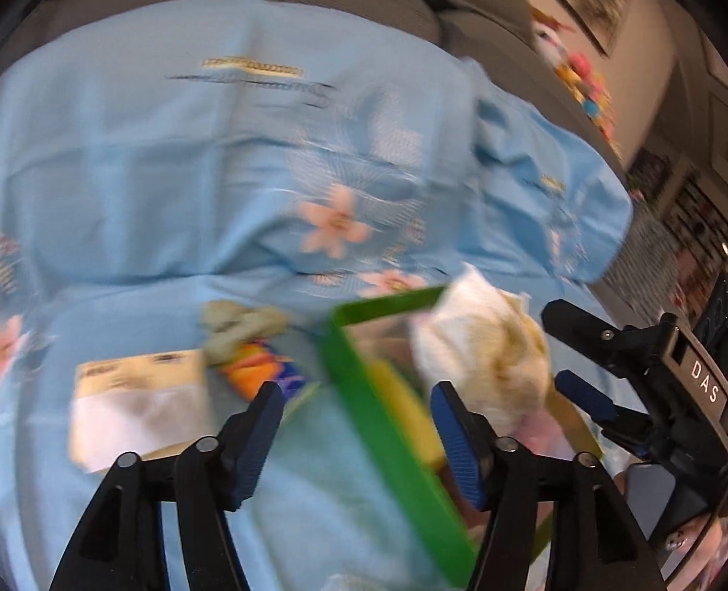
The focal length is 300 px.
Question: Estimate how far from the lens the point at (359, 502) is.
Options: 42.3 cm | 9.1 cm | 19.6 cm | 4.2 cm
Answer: 19.6 cm

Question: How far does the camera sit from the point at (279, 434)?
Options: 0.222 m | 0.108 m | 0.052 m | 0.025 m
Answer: 0.222 m

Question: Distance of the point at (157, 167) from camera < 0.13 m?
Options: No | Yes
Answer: No

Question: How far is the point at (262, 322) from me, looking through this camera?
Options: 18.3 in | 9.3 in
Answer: 9.3 in

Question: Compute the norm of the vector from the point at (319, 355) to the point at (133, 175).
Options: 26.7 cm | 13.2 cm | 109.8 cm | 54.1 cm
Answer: 26.7 cm

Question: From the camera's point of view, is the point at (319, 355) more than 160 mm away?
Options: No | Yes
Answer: Yes

